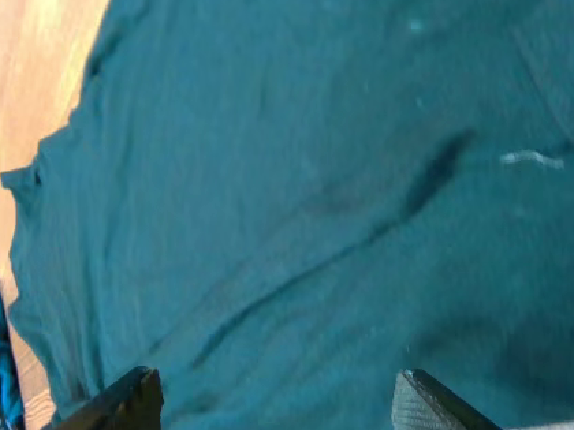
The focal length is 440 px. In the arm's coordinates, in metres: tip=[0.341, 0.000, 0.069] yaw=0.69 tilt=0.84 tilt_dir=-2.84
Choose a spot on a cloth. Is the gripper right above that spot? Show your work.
Cloth: pixel (369, 182)
Going straight down, the gripper lands at: (446, 308)
Error right in the image ~ -0.034 m
Error up in the image ~ 0.042 m
Image right, in the arm's axes = (cos(yaw), sin(yaw)) = (cos(0.69), sin(0.69)) = (0.771, 0.637)
Image up, in the arm's axes = (-sin(yaw), cos(yaw)) = (-0.637, 0.771)
Move = error right * image right + error up * image up = -0.034 * (0.771, 0.637) + 0.042 * (-0.637, 0.771) = (-0.053, 0.011) m
Goal = tip + move = (0.341, 0.000) + (-0.053, 0.011) = (0.288, 0.011) m
Distance to move = sqrt((-0.053)**2 + 0.011**2) = 0.054 m
Lined up (within 0.02 m)? 0.054 >= 0.02, so no
